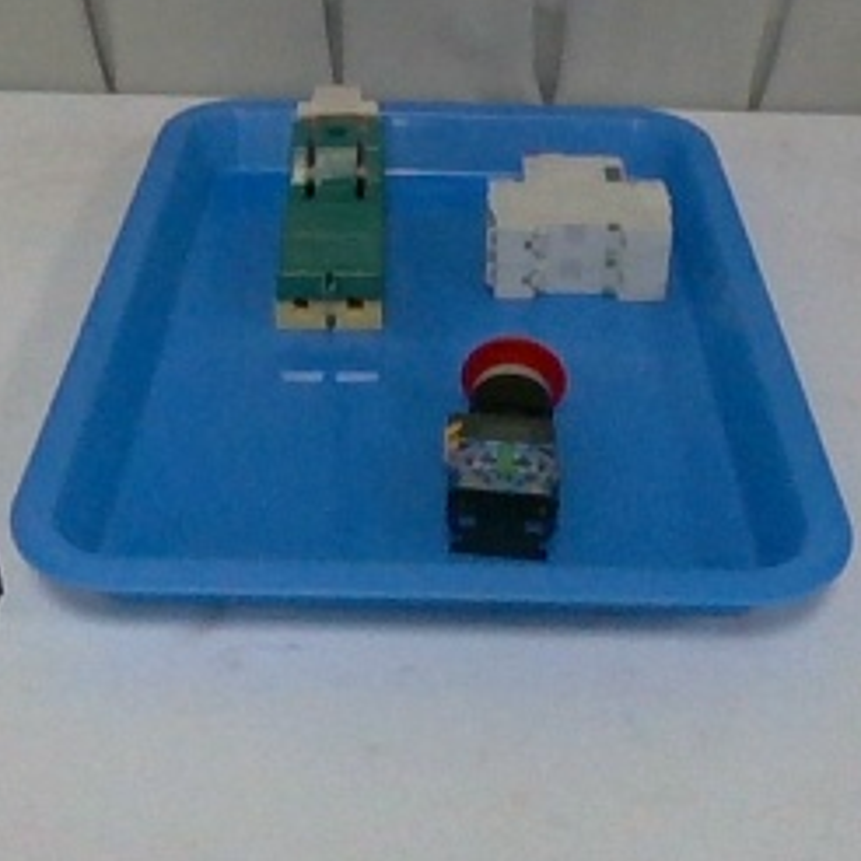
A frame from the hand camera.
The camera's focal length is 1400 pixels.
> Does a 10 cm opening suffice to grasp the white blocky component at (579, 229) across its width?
Yes.
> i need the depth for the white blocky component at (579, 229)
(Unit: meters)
0.579 m.
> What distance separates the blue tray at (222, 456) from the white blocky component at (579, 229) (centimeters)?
17.6 cm.
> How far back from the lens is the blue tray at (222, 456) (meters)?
0.506 m.
